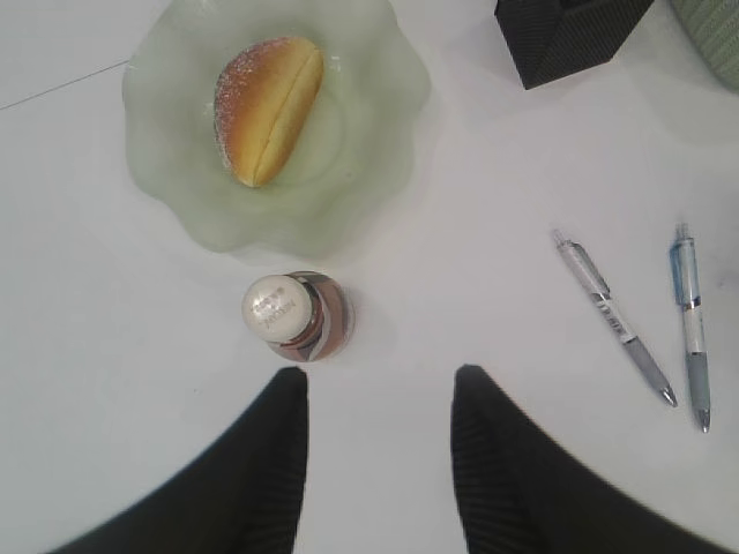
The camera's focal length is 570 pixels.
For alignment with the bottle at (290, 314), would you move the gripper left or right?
Left
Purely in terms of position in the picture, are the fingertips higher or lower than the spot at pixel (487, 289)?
Lower
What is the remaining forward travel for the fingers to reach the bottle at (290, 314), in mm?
139 mm
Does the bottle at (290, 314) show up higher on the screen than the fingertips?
Yes
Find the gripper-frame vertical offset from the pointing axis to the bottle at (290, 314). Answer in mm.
Down by 48 mm
